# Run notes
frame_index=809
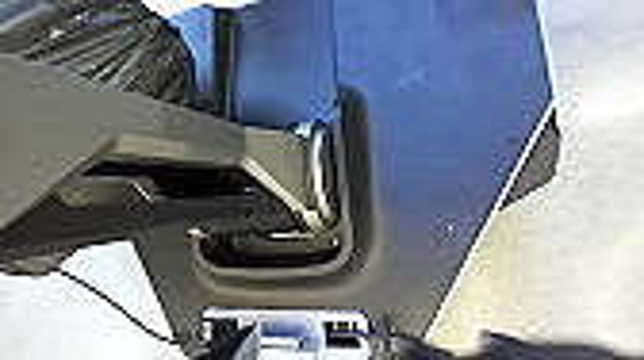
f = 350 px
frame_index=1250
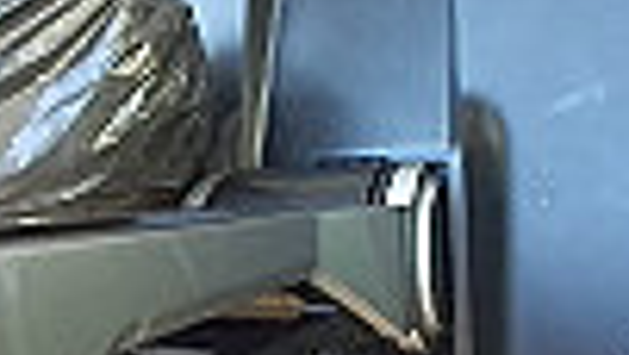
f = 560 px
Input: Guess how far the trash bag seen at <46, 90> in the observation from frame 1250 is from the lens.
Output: ~13.1 inches
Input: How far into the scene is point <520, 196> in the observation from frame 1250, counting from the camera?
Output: ~14.9 inches
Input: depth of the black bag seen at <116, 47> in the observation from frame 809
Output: ~12.3 inches
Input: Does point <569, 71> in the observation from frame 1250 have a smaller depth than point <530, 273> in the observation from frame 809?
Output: yes
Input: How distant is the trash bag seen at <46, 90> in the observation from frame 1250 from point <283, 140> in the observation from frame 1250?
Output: ~8.9 inches
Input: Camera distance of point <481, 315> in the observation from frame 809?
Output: ~24.4 inches
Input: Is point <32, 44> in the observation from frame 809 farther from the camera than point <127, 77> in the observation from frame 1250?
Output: no
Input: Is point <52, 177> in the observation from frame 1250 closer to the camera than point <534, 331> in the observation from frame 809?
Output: yes
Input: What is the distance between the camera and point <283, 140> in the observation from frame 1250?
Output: ~20.6 inches
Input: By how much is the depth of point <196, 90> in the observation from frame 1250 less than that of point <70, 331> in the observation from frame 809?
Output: 21.5 inches
